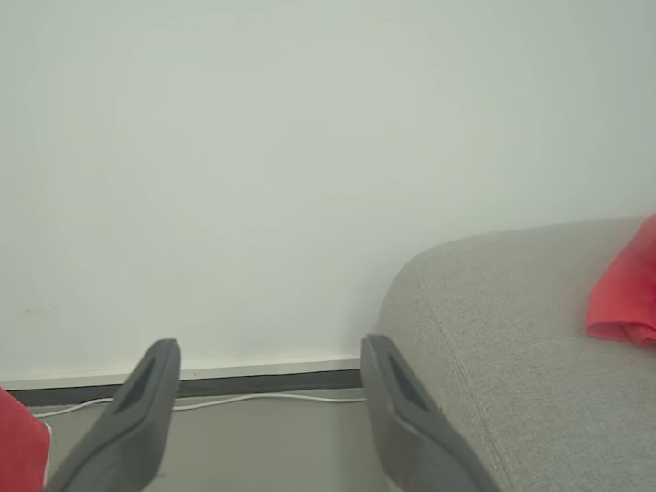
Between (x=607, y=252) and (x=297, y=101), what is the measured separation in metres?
0.370

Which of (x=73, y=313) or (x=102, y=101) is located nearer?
(x=102, y=101)

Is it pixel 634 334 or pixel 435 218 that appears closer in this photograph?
pixel 634 334

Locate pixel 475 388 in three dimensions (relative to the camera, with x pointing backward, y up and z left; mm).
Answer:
(-329, -101, -101)

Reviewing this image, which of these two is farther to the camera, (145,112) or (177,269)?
(177,269)

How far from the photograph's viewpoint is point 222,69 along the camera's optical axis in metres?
0.558

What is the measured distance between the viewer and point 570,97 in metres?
0.605

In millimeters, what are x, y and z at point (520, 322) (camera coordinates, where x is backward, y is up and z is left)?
(-369, -60, -144)

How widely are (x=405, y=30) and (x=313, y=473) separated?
594 mm

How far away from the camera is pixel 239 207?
64.1 cm

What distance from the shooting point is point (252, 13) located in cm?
53.4

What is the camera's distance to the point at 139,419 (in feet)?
0.248

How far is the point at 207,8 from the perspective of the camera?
52.8 centimetres

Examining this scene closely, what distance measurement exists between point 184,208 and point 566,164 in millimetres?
516

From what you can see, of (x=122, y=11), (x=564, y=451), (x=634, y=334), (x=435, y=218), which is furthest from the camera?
(x=435, y=218)

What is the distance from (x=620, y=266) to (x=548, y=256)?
0.298 ft

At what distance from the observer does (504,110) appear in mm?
607

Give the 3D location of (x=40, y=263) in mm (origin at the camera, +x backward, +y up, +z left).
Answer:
(-658, -28, 454)

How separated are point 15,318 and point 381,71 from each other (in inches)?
27.34

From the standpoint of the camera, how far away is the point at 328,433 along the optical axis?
0.711 m

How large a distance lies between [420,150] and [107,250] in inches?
18.63

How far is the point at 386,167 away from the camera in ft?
2.069

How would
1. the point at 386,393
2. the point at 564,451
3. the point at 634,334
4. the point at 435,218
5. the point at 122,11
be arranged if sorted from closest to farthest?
the point at 386,393
the point at 564,451
the point at 634,334
the point at 122,11
the point at 435,218
